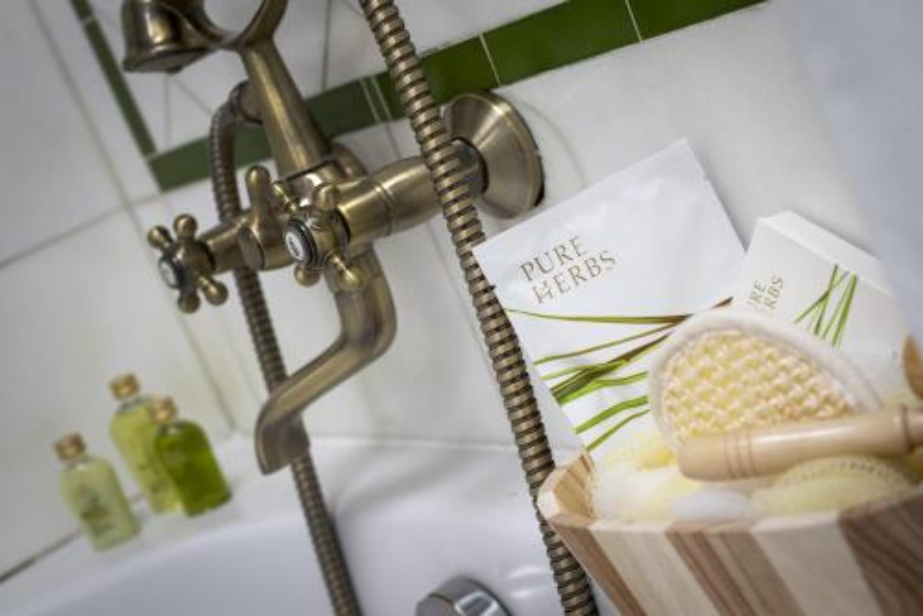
**Question:** What's the distance to the white paper sachet at column 615, row 284 from the camera position?
(1) 76.8cm
(2) 52.1cm
**Answer:** 1

**Question:** What's the straight distance from the surface at column 71, row 489 over to the white paper sachet at column 615, row 284?
(1) 152.5cm
(2) 26.7cm
(3) 85.3cm
(4) 47.7cm
**Answer:** 4

**Question:** does the surface at column 490, row 111 exceed 200cm in distance from the camera
(1) Yes
(2) No
**Answer:** 2

**Question:** depth from camera for the small toiletry bottle at column 141, row 443
(1) 54.9cm
(2) 112.4cm
**Answer:** 2

**Question:** Distance of the metal pipe at column 333, row 362 from the lens?
(1) 90.4cm
(2) 173.1cm
**Answer:** 1

**Question:** distance from camera to the surface at column 634, row 402?
(1) 34.2cm
(2) 75.2cm
(3) 362.5cm
(4) 165.1cm
**Answer:** 2

**Question:** The surface at column 71, row 489 vs the surface at column 918, row 225: is the first one farther from the camera?
(1) Yes
(2) No
**Answer:** 1

